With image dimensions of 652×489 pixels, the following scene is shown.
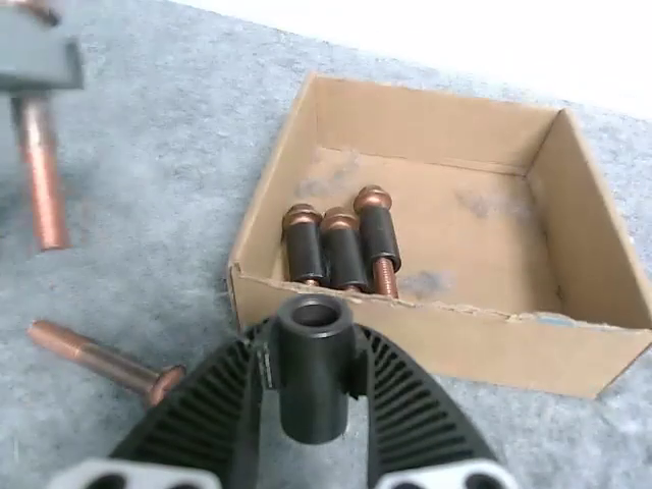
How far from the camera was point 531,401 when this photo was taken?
0.194m

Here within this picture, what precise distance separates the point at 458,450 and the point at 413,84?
353 mm

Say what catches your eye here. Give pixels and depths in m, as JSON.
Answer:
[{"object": "carpet", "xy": [153, 153], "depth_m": 0.289}, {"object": "black sleeve", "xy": [314, 402], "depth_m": 0.114}, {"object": "cardboard box", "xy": [448, 341], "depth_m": 0.177}]

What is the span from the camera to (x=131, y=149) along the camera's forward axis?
0.290m

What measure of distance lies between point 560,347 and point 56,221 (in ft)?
0.566

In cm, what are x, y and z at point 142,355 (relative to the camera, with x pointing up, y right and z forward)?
(-4.6, -8.2, 19.2)

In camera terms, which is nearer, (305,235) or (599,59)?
(305,235)

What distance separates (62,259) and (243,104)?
0.173 meters

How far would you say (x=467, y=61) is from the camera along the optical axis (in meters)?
0.404

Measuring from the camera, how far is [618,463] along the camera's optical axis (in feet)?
0.588

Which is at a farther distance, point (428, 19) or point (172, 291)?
point (428, 19)

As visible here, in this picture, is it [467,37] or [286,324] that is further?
[467,37]

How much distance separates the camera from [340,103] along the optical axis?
0.280 m

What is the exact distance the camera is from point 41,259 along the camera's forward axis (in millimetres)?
222

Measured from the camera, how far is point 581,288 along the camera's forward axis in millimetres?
215

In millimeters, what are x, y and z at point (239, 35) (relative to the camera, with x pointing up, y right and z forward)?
(193, -90, 424)

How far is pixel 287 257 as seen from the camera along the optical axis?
0.729 feet

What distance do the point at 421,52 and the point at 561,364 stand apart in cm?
32.1
